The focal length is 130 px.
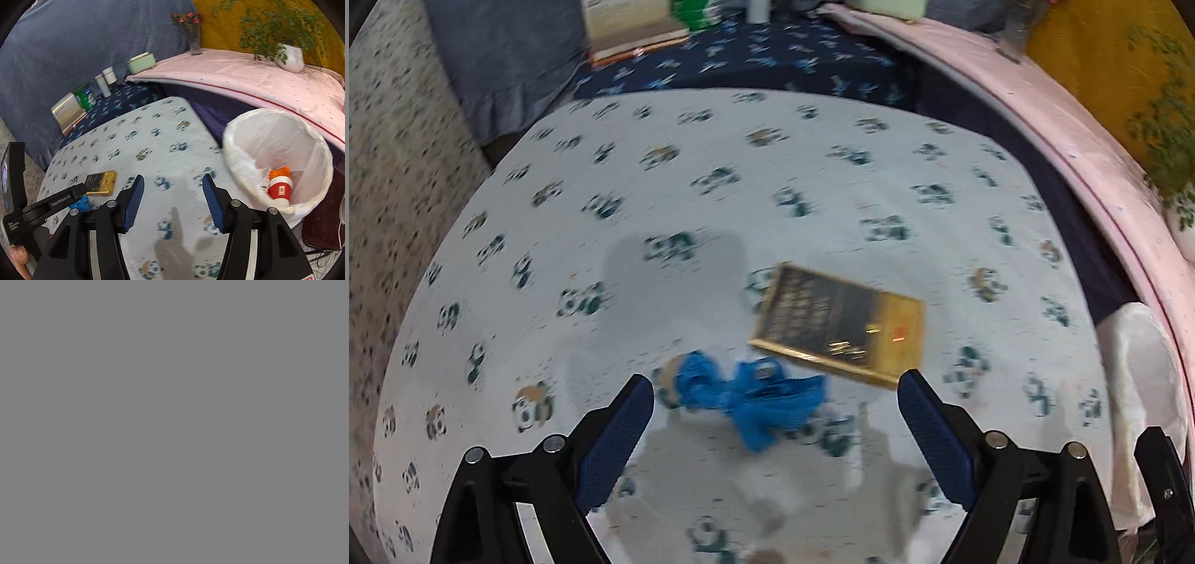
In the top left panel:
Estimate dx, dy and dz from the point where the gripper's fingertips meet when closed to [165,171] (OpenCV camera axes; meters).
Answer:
(-0.015, 0.012, 0.109)

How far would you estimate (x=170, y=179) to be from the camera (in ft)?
0.733

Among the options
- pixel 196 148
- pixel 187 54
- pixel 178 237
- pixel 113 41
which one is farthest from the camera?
pixel 187 54

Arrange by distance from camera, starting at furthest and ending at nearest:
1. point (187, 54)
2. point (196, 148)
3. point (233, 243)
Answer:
1. point (187, 54)
2. point (196, 148)
3. point (233, 243)

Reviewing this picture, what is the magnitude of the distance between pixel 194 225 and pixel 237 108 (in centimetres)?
50.2

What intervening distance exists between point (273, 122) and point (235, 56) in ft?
2.177

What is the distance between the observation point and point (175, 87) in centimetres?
73.2

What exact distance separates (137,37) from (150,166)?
3.423ft

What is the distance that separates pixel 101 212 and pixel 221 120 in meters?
0.687

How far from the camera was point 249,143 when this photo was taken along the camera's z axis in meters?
0.320

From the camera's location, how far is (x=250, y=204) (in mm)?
157

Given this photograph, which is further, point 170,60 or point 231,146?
point 170,60

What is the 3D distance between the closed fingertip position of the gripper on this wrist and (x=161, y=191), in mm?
94

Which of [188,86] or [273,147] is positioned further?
[188,86]

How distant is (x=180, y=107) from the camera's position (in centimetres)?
39.3

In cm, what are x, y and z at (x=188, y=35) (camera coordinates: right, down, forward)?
(12.2, -88.6, 80.9)

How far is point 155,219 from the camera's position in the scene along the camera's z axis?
0.588 ft

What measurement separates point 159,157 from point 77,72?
37.39 inches

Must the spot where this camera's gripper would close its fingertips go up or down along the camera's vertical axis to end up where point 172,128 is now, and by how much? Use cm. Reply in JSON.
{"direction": "up", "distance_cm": 7.6}

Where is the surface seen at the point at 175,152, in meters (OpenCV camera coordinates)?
(0.003, 0.015, 0.265)

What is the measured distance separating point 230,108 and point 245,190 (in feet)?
1.542

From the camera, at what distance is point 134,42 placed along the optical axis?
2.573ft

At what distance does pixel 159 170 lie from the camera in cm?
24.3

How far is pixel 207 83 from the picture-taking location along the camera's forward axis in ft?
1.300

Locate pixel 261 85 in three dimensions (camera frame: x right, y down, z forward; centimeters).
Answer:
(26.0, -17.6, 30.4)

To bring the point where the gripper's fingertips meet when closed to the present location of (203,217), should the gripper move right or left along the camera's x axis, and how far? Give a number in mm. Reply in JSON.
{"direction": "right", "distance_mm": 40}
